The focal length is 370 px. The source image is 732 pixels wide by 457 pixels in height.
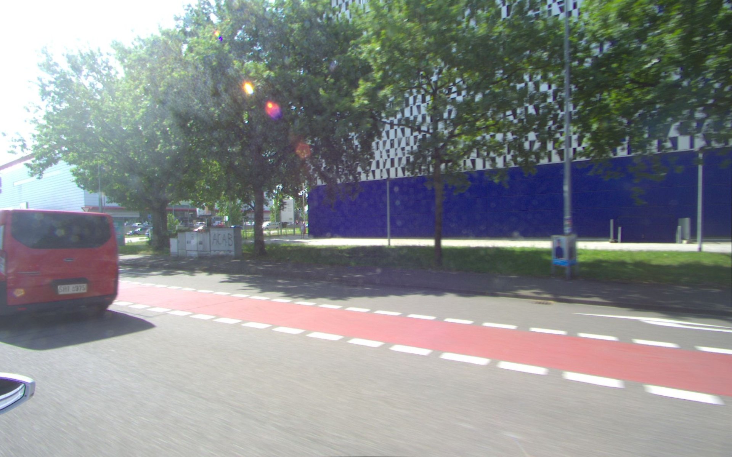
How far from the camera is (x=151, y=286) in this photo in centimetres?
1085

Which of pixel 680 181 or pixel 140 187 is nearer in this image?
pixel 680 181

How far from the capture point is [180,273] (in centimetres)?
1487

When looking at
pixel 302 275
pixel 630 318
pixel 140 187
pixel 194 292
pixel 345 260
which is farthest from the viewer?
pixel 140 187

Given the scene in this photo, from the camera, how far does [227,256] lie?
19.9 meters

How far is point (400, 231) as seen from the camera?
30.9m

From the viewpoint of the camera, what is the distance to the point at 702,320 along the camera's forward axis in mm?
6912

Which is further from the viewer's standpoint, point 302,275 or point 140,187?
point 140,187

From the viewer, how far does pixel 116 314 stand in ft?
23.4

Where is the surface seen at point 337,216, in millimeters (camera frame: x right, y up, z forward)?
(-2608, 1712, 34324)

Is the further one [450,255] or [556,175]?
[556,175]

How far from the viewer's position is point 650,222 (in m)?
21.9

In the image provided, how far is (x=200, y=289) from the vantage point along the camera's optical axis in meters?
10.5

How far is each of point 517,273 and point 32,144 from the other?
89.8ft

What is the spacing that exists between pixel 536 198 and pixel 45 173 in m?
31.1

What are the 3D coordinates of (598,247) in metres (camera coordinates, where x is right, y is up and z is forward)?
(11.60, -0.58, 18.70)

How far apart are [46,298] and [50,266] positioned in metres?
0.50

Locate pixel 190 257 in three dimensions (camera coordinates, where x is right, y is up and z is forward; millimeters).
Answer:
(-10141, -1213, 21546)

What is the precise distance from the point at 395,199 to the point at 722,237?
20221 millimetres

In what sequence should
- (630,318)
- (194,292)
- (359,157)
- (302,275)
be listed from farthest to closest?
(359,157)
(302,275)
(194,292)
(630,318)

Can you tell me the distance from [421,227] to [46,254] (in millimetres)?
25595

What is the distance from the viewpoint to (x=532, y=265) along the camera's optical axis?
13.8 meters

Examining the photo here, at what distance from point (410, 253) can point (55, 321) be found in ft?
47.2
